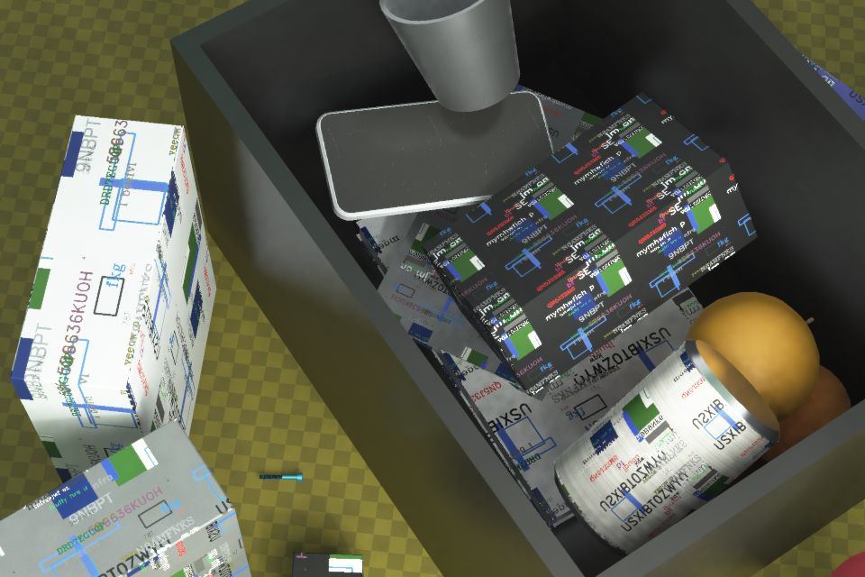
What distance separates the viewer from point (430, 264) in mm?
1027

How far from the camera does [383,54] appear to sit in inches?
39.94

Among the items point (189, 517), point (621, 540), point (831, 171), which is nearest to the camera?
point (189, 517)

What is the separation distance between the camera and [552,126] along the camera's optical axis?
3.420 feet

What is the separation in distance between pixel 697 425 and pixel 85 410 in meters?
0.33

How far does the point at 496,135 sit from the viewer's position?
962mm

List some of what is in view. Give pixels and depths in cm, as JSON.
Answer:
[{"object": "can", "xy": [665, 448], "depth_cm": 83.7}, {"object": "box", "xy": [116, 295], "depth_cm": 83.8}]

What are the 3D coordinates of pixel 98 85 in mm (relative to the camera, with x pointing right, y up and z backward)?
(-244, 148, -1142)

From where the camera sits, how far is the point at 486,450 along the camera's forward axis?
0.78 meters

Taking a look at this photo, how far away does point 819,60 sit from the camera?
3.838ft

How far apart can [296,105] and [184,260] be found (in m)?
0.14

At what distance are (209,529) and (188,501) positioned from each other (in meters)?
0.02

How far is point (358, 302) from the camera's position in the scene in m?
0.82

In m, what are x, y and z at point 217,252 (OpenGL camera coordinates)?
(-0.148, 0.025, -1.079)

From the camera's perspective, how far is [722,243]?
90.5 centimetres

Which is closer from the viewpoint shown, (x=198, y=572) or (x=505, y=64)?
(x=198, y=572)

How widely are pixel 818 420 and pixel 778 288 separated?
0.383 ft

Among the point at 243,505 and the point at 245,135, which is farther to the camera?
the point at 243,505
